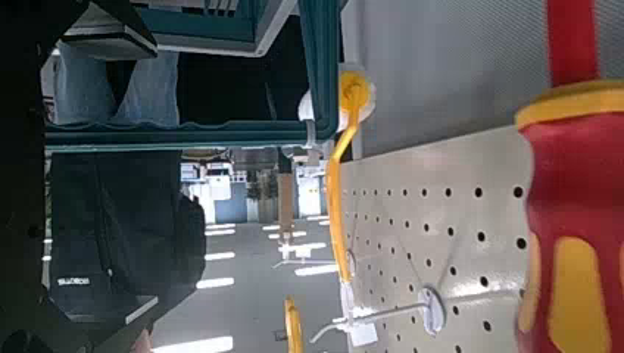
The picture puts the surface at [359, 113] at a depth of 207 mm.
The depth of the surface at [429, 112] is 308 mm.
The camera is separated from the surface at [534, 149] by 83 mm.
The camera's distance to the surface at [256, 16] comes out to 296 mm.
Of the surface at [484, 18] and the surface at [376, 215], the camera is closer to the surface at [484, 18].
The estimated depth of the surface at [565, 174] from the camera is 75 mm.
